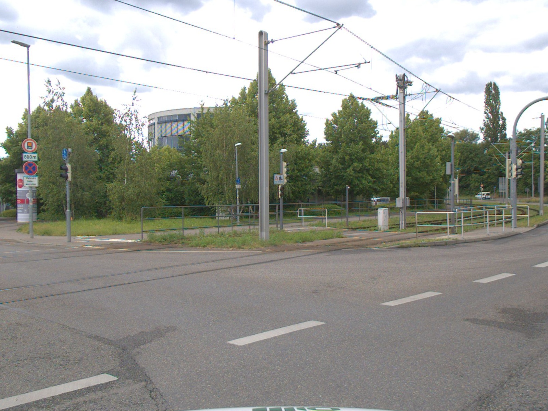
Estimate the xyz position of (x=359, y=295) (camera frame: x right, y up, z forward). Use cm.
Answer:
(140, -142, 912)

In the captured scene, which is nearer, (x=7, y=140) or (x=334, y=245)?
(x=334, y=245)

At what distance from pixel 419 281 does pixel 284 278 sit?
264 centimetres

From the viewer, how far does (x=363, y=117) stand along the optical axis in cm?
5197

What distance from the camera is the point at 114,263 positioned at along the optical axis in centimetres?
1461

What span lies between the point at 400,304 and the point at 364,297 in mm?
761

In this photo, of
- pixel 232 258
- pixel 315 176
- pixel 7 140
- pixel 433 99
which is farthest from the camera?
pixel 7 140

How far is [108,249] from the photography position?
19.0 metres

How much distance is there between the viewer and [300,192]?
49127mm

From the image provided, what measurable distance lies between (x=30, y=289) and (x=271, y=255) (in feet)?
24.1

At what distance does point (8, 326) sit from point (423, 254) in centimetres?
1137

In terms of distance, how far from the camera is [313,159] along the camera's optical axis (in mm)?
48920

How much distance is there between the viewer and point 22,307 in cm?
850

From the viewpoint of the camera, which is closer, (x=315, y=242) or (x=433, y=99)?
(x=315, y=242)

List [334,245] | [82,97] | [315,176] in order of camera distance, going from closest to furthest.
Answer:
1. [334,245]
2. [315,176]
3. [82,97]

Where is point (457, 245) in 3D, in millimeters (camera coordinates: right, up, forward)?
(5914, -1227, 17930)

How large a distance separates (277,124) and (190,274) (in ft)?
117

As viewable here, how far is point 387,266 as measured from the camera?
42.4 feet

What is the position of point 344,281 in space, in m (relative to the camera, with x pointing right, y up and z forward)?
(1.36, -1.39, 10.66)

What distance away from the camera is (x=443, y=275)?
37.1ft

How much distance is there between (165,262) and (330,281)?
18.7ft

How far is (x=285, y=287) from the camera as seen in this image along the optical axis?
9.95m

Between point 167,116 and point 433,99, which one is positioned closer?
point 433,99
